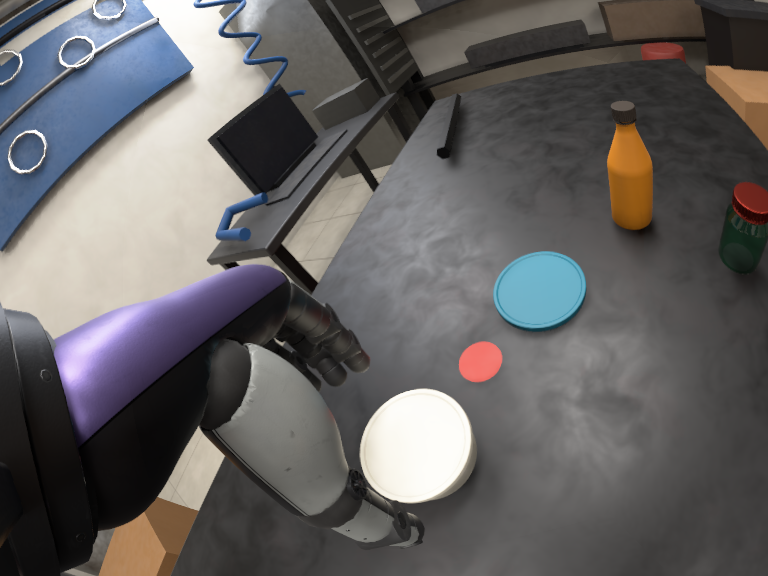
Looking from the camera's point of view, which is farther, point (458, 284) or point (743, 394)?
point (458, 284)

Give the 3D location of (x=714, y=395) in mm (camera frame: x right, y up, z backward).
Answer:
(337, -110, -206)

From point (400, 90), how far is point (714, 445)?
10.873 feet

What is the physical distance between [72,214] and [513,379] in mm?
2533

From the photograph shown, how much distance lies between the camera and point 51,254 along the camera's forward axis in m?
1.362

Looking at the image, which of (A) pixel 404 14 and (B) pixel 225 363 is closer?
(B) pixel 225 363

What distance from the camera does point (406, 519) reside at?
18.0 cm

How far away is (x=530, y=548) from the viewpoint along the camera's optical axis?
225mm

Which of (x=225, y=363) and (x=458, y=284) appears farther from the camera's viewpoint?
(x=458, y=284)

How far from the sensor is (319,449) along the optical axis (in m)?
0.126

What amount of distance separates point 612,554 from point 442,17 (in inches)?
141.08

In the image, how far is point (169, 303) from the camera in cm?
10.7

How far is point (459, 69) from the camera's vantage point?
2624 mm

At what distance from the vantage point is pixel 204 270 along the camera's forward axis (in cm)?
232.1

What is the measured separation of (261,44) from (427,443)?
10.647ft

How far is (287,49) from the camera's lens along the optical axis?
7.427 ft

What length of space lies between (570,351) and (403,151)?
2.567ft

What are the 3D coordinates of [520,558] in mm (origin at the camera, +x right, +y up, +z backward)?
(129, -256, -223)

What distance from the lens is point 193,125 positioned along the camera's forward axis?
2.150 metres

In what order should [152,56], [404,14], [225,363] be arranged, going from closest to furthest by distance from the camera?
[225,363] → [152,56] → [404,14]

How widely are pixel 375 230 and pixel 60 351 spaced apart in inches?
26.50

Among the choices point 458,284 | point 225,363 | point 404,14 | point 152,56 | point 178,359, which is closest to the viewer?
point 178,359

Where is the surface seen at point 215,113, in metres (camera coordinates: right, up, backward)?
(-1.421, 1.472, -2.293)
